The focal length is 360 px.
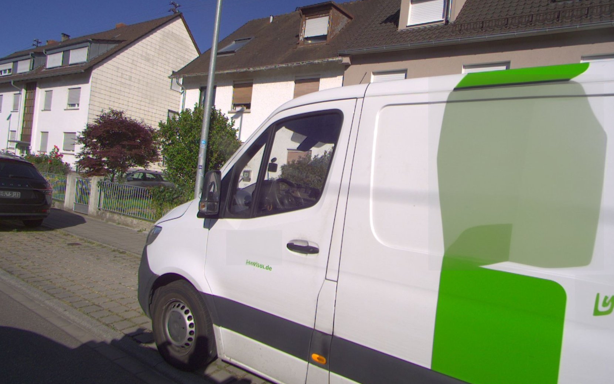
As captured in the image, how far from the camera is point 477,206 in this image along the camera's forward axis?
1.79 meters

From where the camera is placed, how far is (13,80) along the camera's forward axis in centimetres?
2705

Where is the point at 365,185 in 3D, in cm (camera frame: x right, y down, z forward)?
(35, -3, 213)

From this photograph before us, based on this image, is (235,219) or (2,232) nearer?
(235,219)

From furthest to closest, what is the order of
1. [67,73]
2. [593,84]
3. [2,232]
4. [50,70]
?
[50,70], [67,73], [2,232], [593,84]

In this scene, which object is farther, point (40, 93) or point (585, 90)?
point (40, 93)

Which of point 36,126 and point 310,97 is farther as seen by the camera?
point 36,126

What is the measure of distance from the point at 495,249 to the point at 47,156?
29.0m

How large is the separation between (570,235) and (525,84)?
72 cm

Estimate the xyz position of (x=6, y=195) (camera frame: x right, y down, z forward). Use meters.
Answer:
(-5.69, 0.07, 7.04)

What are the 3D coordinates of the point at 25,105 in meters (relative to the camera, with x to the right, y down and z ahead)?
(-20.55, -6.04, 27.25)

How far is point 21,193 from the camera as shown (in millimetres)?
7228

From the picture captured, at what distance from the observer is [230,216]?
269 cm

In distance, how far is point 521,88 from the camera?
5.78ft

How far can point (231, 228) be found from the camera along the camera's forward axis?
2625 millimetres

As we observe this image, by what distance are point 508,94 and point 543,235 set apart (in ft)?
2.21

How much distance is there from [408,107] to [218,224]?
5.13ft

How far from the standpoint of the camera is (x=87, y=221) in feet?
32.0

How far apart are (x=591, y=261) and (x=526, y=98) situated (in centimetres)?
76

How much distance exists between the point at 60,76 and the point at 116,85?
428 cm

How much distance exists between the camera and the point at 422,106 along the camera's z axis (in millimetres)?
2030

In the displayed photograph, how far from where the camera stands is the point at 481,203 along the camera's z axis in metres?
1.80

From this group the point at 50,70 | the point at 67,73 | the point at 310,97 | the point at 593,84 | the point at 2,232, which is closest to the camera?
the point at 593,84
